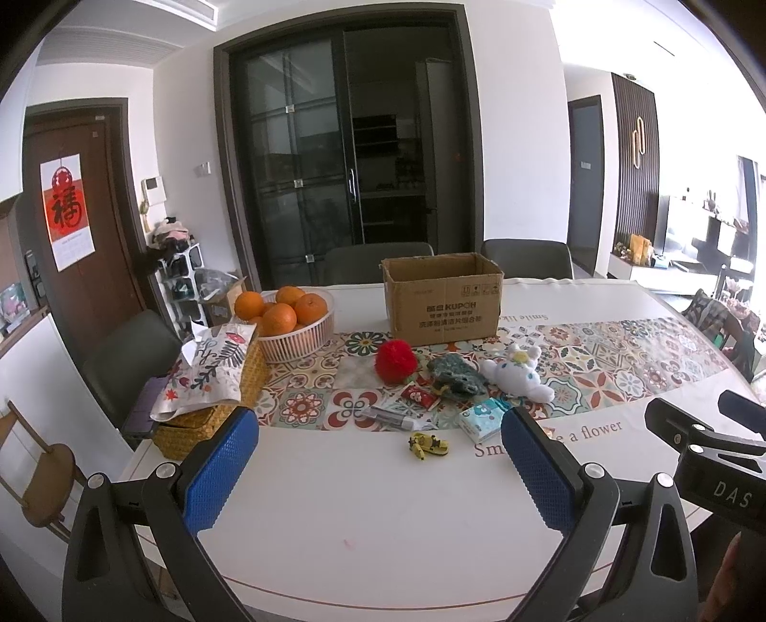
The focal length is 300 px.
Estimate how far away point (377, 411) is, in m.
0.450
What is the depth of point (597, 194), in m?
2.410
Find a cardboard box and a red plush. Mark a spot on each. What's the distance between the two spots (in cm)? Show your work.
Cardboard box: at (440, 299), depth ~ 55.8 cm
Red plush: at (395, 359), depth ~ 50.0 cm
Offset across the image ~ 14.1 cm
Depth offset = 55.8 - 50.0 = 5.8 cm
Straight-line distance = sqrt(offset across the image**2 + depth offset**2) = sqrt(14.1**2 + 5.8**2) = 15.2 cm
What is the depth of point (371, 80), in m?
1.369
